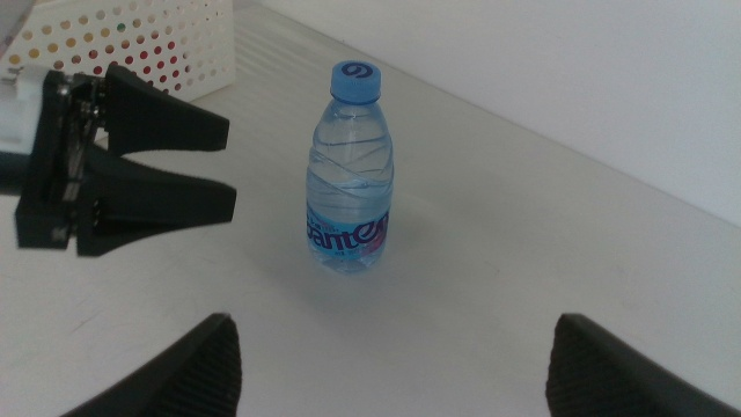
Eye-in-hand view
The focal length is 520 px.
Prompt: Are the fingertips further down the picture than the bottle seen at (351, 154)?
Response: Yes.

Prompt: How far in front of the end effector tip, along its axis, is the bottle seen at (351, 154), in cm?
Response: Close to 23.1 cm.

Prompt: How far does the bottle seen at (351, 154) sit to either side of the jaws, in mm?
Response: About 20 mm left.

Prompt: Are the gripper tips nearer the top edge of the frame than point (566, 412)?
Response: Yes.

